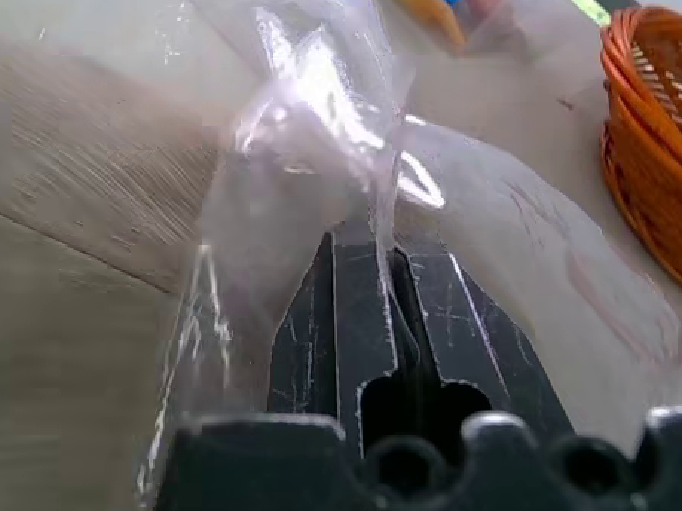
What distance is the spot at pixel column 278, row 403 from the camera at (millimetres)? approximately 66 millimetres
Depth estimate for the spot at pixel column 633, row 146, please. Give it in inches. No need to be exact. approximately 11 inches
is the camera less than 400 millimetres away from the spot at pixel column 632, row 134 yes
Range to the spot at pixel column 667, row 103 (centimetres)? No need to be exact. approximately 40 centimetres
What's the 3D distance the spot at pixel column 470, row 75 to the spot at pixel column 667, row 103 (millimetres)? approximately 173 millimetres
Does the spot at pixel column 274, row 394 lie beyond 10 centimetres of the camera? no
